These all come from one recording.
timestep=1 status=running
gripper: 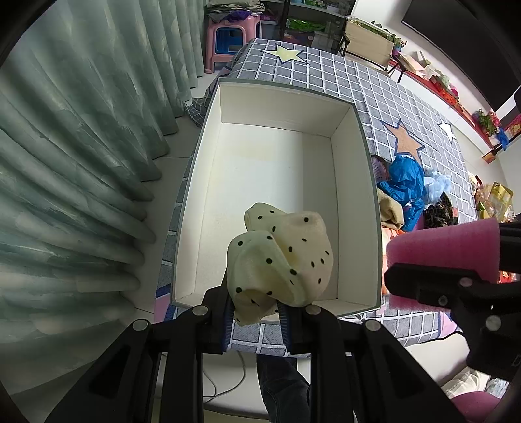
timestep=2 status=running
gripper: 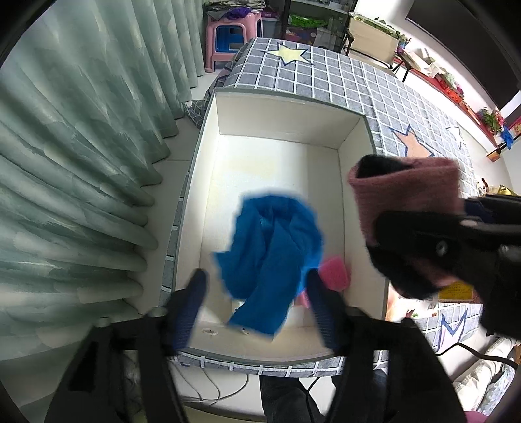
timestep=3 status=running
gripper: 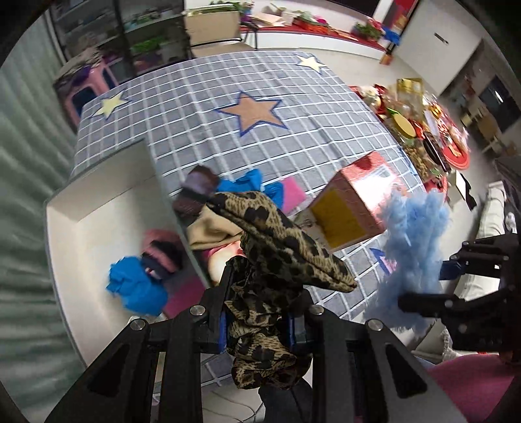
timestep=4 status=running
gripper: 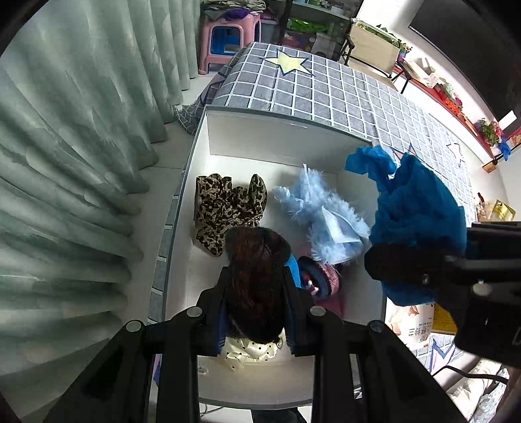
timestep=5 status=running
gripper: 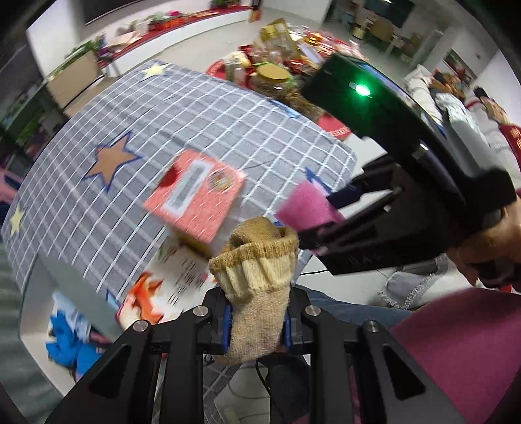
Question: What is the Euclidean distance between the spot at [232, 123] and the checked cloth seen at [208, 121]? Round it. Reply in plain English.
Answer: Just about 6 centimeters.

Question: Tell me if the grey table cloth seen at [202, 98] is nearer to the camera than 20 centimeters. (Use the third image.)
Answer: no

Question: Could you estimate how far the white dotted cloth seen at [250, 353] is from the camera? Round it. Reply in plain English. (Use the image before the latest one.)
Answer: About 16 centimeters from the camera.

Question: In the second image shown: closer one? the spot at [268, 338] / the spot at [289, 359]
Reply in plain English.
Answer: That's the spot at [289, 359].

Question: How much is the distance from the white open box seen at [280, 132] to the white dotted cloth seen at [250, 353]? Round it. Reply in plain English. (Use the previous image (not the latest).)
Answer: Estimated: 24 centimeters.

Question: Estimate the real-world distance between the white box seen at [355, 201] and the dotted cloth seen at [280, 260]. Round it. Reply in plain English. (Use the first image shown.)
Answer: About 20 centimeters, straight-line.

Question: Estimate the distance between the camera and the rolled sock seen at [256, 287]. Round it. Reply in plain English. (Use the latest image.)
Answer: 8 centimeters.

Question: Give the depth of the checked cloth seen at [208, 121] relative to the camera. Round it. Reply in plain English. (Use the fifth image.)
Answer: It's about 39 centimeters away.

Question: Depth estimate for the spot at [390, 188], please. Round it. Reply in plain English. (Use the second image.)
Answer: Roughly 7 centimeters.

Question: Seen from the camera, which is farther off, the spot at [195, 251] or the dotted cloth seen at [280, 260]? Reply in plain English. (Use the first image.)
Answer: The spot at [195, 251] sits farther back.

